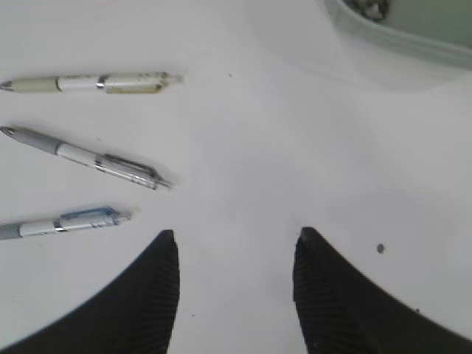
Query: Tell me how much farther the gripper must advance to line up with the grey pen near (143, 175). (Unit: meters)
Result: about 0.156 m
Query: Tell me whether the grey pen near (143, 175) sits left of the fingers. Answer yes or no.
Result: yes
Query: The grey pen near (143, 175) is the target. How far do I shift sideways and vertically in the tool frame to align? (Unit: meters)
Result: left by 0.068 m, down by 0.053 m
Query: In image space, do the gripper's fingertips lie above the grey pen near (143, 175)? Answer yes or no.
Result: no
